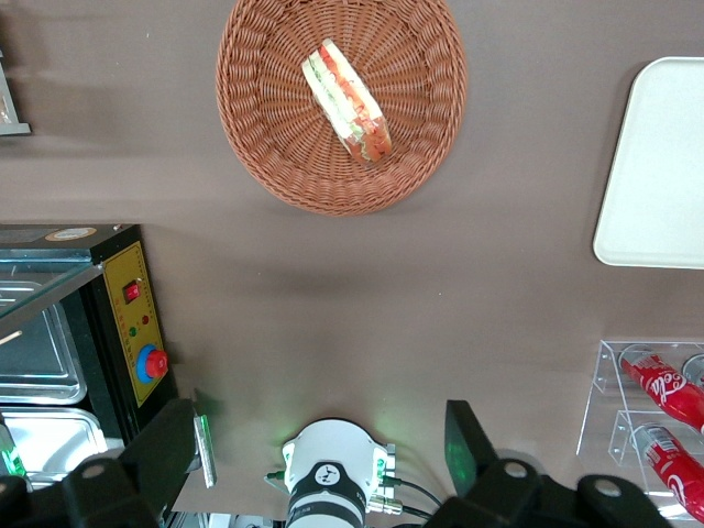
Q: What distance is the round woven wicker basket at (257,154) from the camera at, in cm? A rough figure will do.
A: 54 centimetres
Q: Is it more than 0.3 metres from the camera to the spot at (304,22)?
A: yes
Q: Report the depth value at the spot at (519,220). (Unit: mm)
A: 598 millimetres
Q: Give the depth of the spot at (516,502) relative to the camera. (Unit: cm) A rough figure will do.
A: 9 centimetres
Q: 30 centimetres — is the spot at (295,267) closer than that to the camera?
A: no
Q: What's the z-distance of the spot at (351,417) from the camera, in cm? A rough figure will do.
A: 75 centimetres
